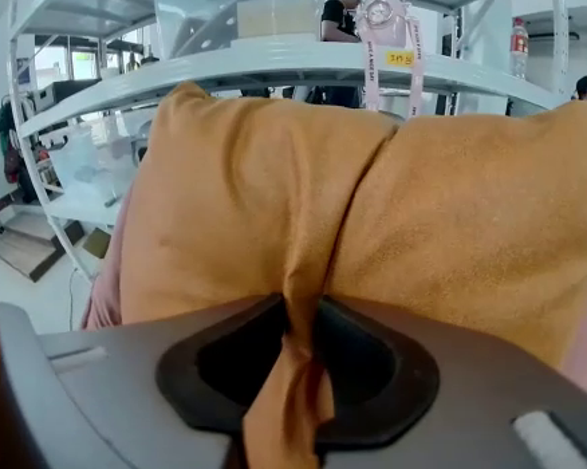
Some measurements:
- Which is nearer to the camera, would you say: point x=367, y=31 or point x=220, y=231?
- point x=220, y=231
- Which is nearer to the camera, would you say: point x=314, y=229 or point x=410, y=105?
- point x=314, y=229
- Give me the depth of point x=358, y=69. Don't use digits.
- twenty-nine centimetres
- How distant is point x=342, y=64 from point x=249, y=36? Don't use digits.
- twenty centimetres
